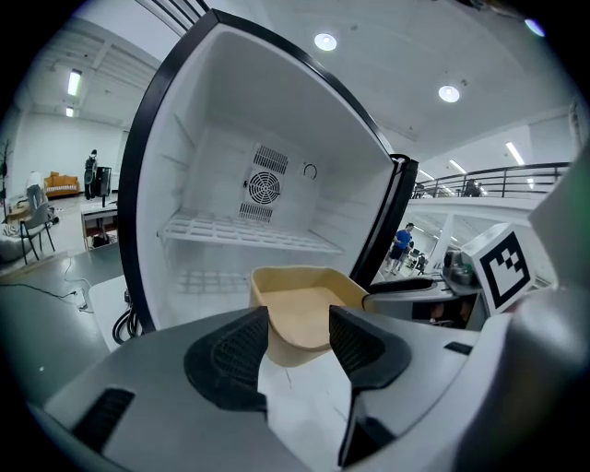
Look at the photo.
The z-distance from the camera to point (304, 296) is 158 millimeters.
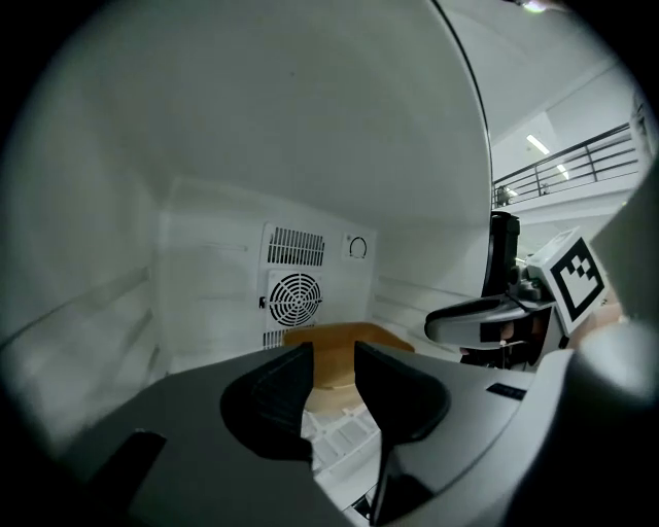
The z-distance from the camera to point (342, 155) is 93 millimeters.
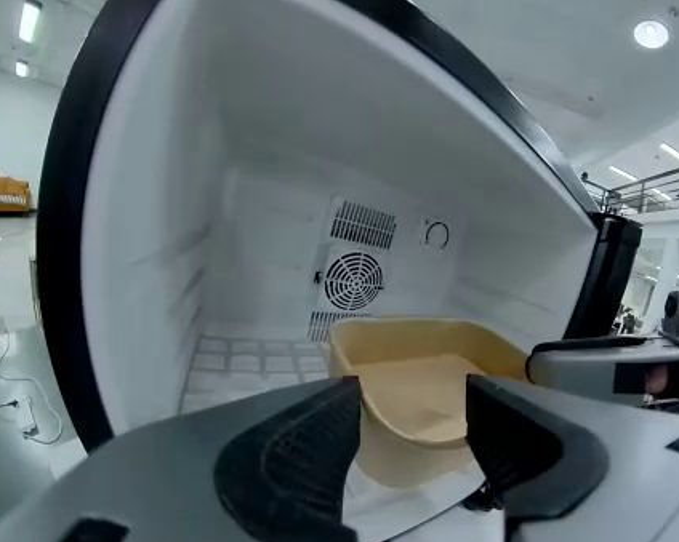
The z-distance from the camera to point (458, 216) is 345 millimeters.
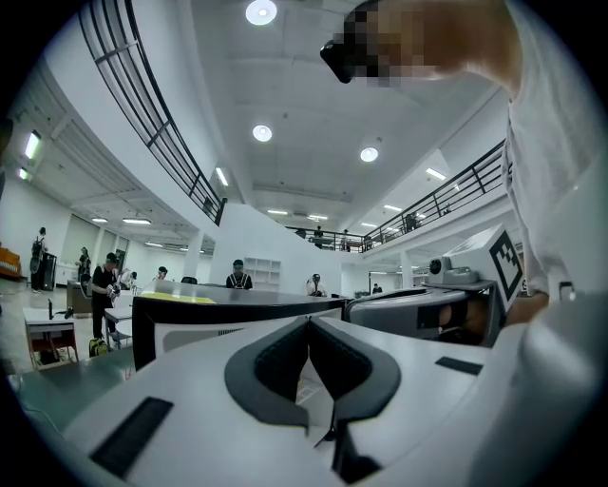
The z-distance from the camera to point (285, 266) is 3976 millimeters.
